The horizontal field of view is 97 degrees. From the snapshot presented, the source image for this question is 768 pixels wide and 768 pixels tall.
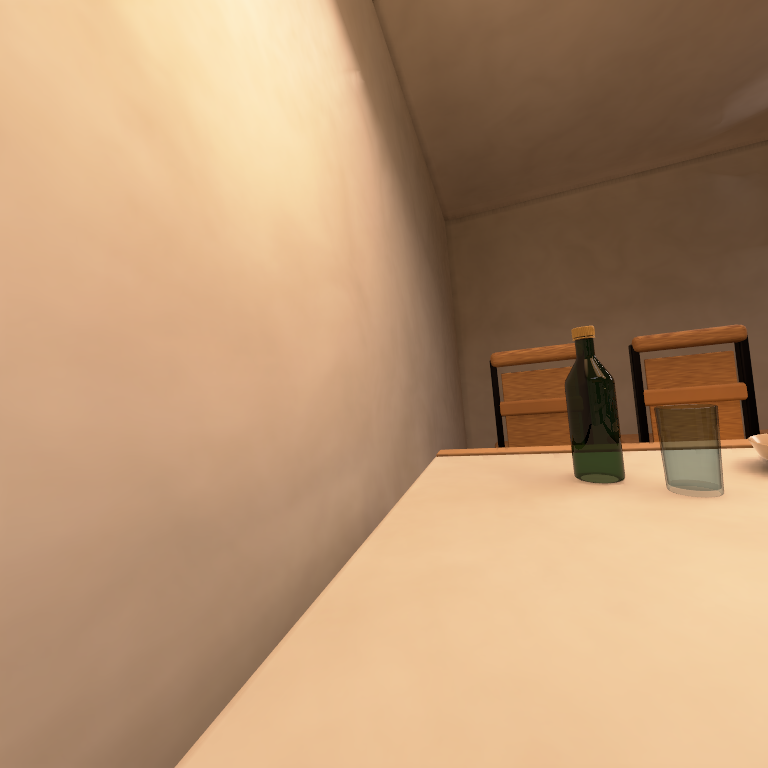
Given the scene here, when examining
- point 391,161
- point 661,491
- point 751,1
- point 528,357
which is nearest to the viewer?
point 661,491

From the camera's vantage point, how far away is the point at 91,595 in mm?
327

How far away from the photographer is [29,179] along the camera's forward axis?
0.31m

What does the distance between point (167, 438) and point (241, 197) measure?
1.417 feet

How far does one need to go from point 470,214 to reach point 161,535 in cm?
411.1

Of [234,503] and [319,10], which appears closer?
[234,503]

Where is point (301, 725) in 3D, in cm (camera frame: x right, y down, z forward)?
(-4.6, 18.9, 18.6)

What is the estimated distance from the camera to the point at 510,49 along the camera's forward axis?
1.92m

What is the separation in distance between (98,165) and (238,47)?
46.0 cm

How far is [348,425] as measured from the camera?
0.91 meters

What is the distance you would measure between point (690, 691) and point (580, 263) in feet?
12.94

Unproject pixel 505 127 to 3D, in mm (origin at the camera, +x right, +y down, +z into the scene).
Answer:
(907, -1915, 2506)

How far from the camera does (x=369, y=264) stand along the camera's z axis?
1204mm

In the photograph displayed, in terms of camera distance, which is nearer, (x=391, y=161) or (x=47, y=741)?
(x=47, y=741)

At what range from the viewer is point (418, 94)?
7.077ft

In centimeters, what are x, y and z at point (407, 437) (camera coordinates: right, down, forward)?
(10.2, 23.2, 145.6)

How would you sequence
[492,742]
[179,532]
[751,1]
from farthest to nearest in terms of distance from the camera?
[751,1], [179,532], [492,742]

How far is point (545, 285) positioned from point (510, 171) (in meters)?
1.14

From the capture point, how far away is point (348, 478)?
2.881ft

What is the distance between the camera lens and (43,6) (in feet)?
1.10

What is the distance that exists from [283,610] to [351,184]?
118.1 centimetres

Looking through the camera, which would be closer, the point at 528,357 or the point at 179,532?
the point at 179,532

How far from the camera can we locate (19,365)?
0.963 feet
